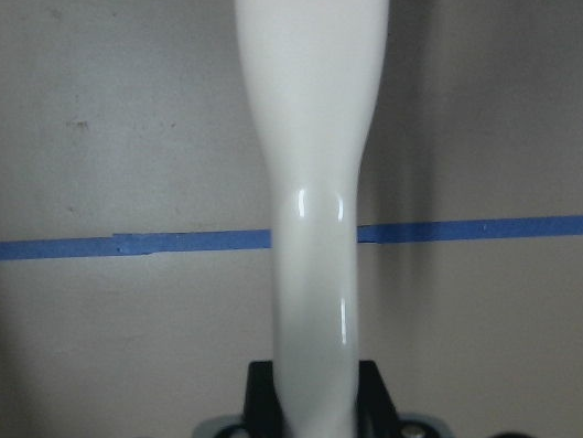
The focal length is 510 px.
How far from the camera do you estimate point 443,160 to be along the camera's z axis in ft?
0.751

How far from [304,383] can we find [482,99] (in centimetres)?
14.6

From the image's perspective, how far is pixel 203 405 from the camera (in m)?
0.278

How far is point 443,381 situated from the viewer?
0.276 metres

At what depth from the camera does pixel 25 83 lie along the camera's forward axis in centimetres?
21.0

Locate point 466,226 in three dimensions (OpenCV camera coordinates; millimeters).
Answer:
(82, 4, 242)

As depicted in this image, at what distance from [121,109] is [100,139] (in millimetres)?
17

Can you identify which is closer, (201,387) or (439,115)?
(439,115)

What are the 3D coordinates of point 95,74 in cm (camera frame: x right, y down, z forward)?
(-8.2, -6.0, 21.0)

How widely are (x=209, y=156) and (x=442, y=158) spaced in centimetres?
10.3

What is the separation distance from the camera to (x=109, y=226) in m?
0.237

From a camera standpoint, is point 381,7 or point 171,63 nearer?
point 381,7

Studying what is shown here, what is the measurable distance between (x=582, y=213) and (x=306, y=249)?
0.546ft

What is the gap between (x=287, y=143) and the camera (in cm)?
13.6

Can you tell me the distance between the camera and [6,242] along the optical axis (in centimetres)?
23.8

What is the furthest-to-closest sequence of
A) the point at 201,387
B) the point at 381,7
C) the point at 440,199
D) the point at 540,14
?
the point at 201,387
the point at 440,199
the point at 540,14
the point at 381,7

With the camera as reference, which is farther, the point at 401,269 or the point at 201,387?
the point at 201,387

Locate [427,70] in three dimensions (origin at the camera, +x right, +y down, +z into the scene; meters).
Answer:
(0.056, -0.062, 0.214)

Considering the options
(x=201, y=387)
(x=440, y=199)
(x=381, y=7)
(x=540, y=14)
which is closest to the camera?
(x=381, y=7)

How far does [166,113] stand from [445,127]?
12.0 centimetres

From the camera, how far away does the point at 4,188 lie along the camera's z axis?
0.747 feet

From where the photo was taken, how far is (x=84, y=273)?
0.246 metres

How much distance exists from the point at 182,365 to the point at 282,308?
0.482ft
